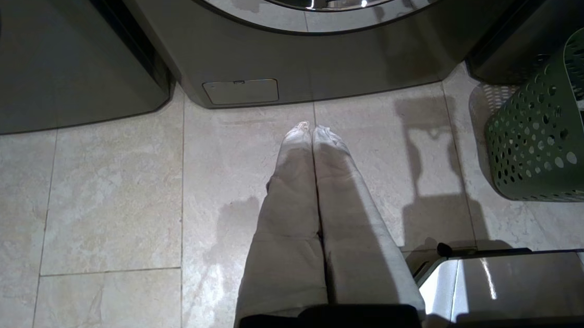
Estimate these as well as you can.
Q1. what is distance between the spot at pixel 557,228 and the spot at pixel 520,181
Answer in centimeters. Number only.
A1. 18.8

Q2. depth of the spot at pixel 12,253
Answer in centimeters. Number only.
A2. 78.6

Q3. How long would a straight line from the spot at pixel 12,253 to the spot at pixel 34,106 be? Answer in centimeters. Number only.
A3. 35.8

Q4. please estimate depth for the spot at pixel 34,106
Answer in centimeters. Number only.
A4. 72.3

Q5. Compare the depth of the spot at pixel 557,228 and the spot at pixel 549,132; which is closer to the camera?
A5. spot at pixel 549,132

Q6. Estimate how far from the lens the spot at pixel 520,181 is. Answer in centimeters. Number only.
A6. 70.1

Q7. Under 160 centimetres from the camera, the spot at pixel 254,111? Reply YES or NO.
A7. YES

Q8. Distance of the spot at pixel 481,159 relative to the spot at pixel 549,132? Answer in centimeters. Number only.
A8. 23.8

